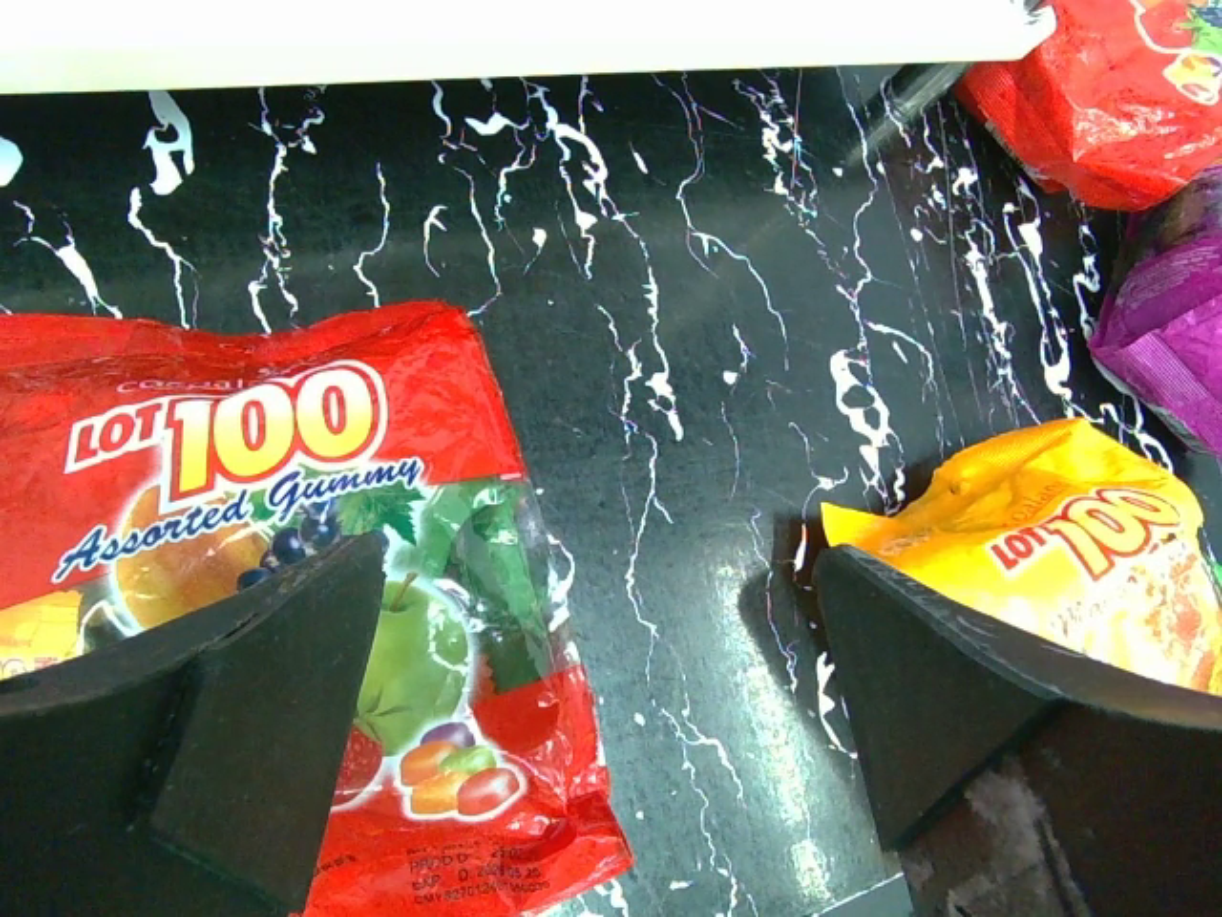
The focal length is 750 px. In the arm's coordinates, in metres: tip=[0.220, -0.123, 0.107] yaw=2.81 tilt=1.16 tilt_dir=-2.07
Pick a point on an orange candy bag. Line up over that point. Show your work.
Orange candy bag: at (1051, 530)
Where the gripper would land: (551, 580)
Gap right in the picture ≈ 0.165 m
Gap up in the picture ≈ 0.025 m
Picture right, in the arm's axes = (cos(yaw), sin(yaw)) = (cos(2.81), sin(2.81)) = (-0.946, 0.326)
Picture up, in the arm's axes = (-sin(yaw), cos(yaw)) = (-0.326, -0.946)
Move = gap right × picture right + gap up × picture up = 0.165 × (-0.946, 0.326) + 0.025 × (-0.326, -0.946) = (-0.164, 0.030) m
Goal = tip + move = (0.220, -0.123) + (-0.164, 0.030) = (0.056, -0.093) m
Length of the move = √((-0.164)² + 0.030²) = 0.167 m
Lined up before the move (within 0.02 m)? 0.167 ≥ 0.02, so no
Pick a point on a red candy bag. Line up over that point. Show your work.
Red candy bag: at (184, 463)
Where the gripper would land: (551, 580)
Gap right in the picture ≈ -0.083 m
Gap up in the picture ≈ 0.021 m
Picture right, in the arm's axes = (cos(yaw), sin(yaw)) = (cos(2.81), sin(2.81)) = (-0.946, 0.326)
Picture up, in the arm's axes = (-sin(yaw), cos(yaw)) = (-0.326, -0.946)
Move = gap right × picture right + gap up × picture up = -0.083 × (-0.946, 0.326) + 0.021 × (-0.326, -0.946) = (0.072, -0.047) m
Goal = tip + move = (0.220, -0.123) + (0.072, -0.047) = (0.292, -0.170) m
Length of the move = √(0.072² + (-0.047)²) = 0.086 m
Lined up before the move (within 0.02 m)? 0.086 ≥ 0.02, so no
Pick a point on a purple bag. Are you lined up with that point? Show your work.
Purple bag: at (1156, 342)
Where the gripper would land: (551, 580)
Gap right in the picture ≈ 0.289 m
Gap up in the picture ≈ 0.126 m
Picture right, in the arm's axes = (cos(yaw), sin(yaw)) = (cos(2.81), sin(2.81)) = (-0.946, 0.326)
Picture up, in the arm's axes = (-sin(yaw), cos(yaw)) = (-0.326, -0.946)
Move = gap right × picture right + gap up × picture up = 0.289 × (-0.946, 0.326) + 0.126 × (-0.326, -0.946) = (-0.314, -0.025) m
Goal = tip + move = (0.220, -0.123) + (-0.314, -0.025) = (-0.094, -0.148) m
Length of the move = √((-0.314)² + (-0.025)²) = 0.315 m
Lined up (within 0.02 m)? 0.315 ≥ 0.02, so no
